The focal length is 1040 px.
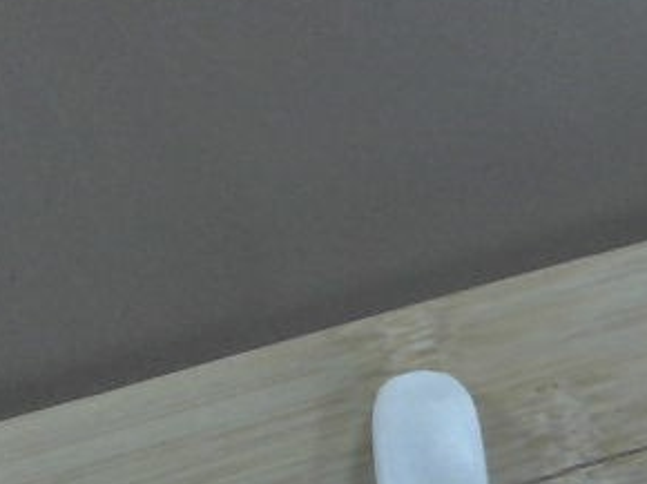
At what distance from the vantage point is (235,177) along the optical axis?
0.664 ft

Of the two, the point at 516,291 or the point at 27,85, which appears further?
the point at 27,85

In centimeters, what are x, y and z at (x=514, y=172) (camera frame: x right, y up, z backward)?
(3.7, 1.4, -20.1)

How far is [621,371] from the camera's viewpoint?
177mm

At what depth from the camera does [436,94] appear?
20.5 cm

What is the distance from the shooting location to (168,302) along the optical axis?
197 mm

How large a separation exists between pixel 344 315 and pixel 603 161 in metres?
0.059

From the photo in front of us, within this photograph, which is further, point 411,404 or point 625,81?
point 625,81

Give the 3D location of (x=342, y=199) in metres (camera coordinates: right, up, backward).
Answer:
(0.004, 0.008, -0.201)

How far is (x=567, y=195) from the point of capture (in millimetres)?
200

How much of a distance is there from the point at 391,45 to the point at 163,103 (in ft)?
0.154

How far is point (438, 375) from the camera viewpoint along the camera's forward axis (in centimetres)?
17.1

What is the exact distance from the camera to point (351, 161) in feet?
0.665

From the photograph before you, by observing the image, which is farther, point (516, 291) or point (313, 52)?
point (313, 52)

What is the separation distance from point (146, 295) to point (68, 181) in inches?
1.08

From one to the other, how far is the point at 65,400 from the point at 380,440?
0.062 m

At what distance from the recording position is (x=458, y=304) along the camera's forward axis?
0.593ft

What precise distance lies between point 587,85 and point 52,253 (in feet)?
0.359

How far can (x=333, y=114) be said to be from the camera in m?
0.205

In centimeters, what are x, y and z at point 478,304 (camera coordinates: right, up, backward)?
(2.7, -1.1, -18.1)
